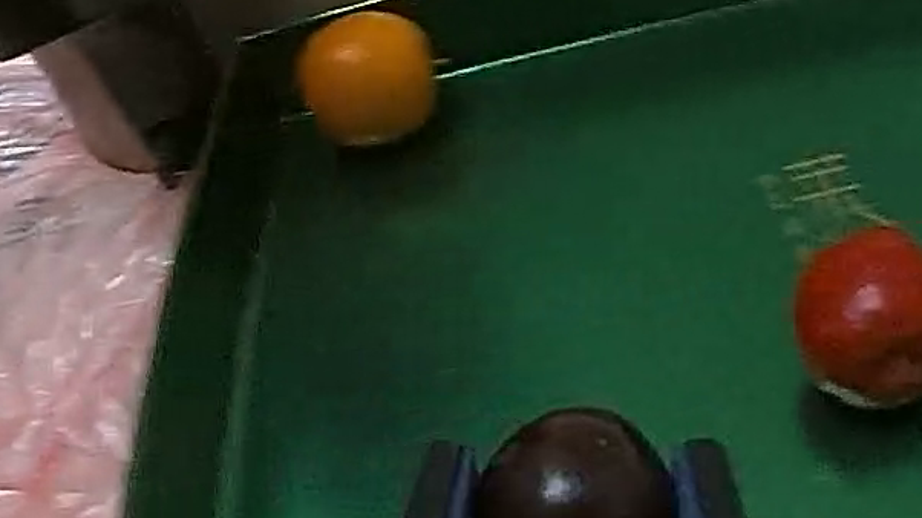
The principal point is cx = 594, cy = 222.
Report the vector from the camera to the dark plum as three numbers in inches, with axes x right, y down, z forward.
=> (0.0, 1.4, 4.3)
